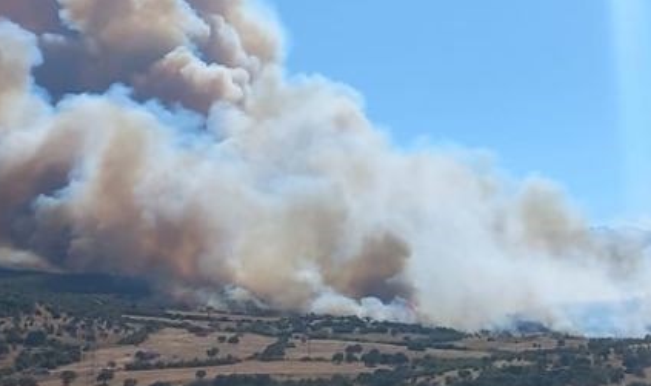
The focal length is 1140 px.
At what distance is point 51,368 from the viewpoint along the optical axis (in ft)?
207

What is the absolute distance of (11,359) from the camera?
66.6m

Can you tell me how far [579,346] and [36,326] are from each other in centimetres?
3537

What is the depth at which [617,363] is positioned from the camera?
55.7 meters

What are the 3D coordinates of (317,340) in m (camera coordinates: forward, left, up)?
(76.23, 0.50, -9.86)

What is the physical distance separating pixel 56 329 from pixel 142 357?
11170mm

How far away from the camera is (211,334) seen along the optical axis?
254 feet

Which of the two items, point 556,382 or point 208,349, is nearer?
point 556,382

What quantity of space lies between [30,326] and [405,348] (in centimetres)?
2462

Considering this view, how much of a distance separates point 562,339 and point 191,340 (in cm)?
2425

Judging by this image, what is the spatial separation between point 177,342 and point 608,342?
88.9 feet

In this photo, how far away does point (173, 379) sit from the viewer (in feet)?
189

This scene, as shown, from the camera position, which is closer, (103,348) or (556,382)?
(556,382)

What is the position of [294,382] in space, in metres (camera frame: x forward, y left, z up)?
(53.98, 1.45, -8.94)

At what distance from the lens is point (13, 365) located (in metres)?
64.4

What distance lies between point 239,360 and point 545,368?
19.1 m

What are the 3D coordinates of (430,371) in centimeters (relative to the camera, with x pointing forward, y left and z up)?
(5755, -530, -905)

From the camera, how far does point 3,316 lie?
256 feet

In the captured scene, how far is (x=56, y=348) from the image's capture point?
6941 cm

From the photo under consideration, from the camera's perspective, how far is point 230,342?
73900 mm

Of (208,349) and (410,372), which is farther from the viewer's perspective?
(208,349)
